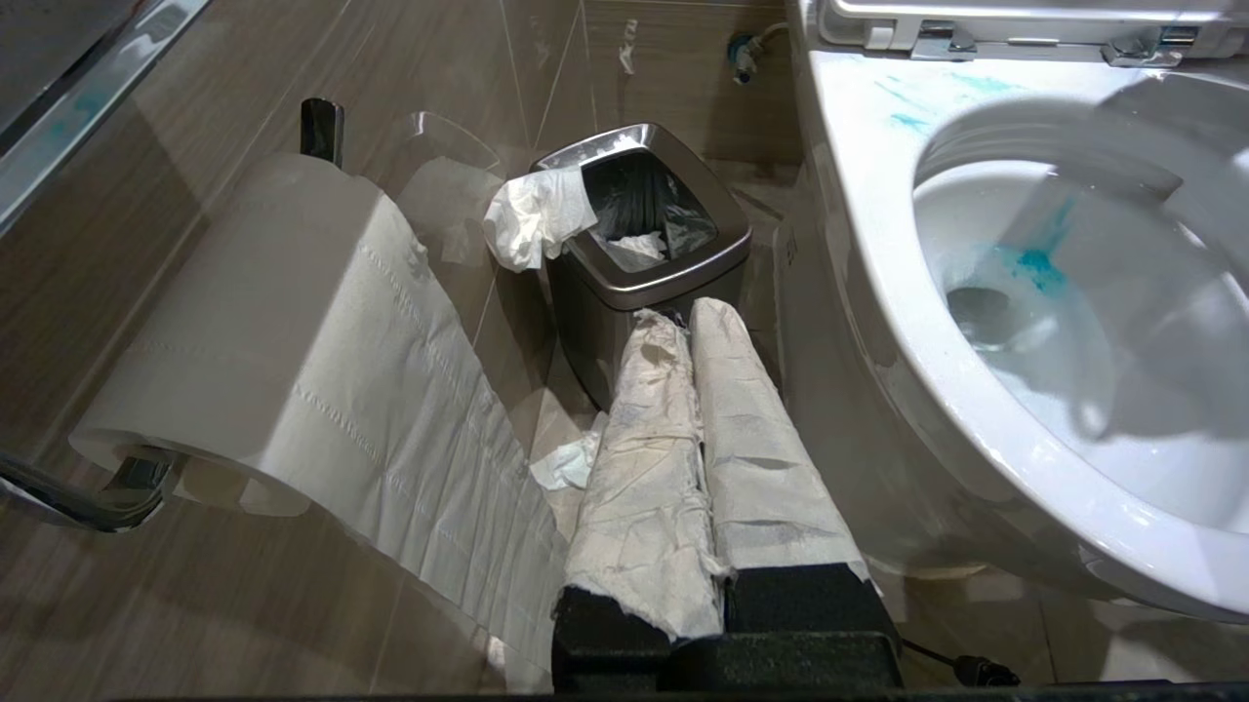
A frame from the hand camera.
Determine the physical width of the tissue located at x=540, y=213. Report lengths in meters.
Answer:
0.102 m
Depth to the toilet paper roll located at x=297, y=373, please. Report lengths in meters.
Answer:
0.176 m
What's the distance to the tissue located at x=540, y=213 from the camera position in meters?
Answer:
0.628 m
